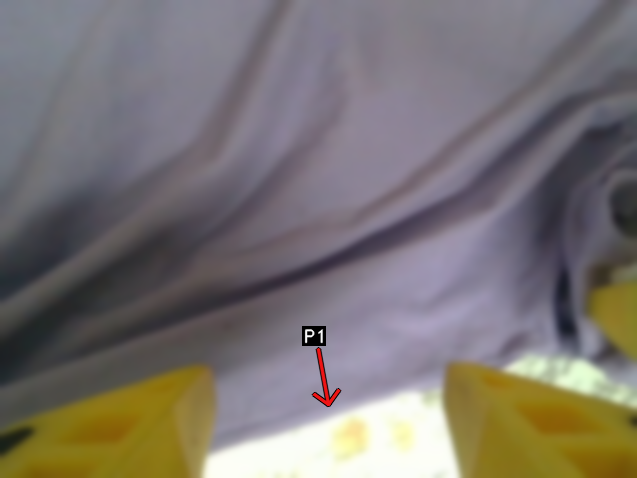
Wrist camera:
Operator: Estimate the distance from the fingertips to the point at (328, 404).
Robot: It measures 96 mm.
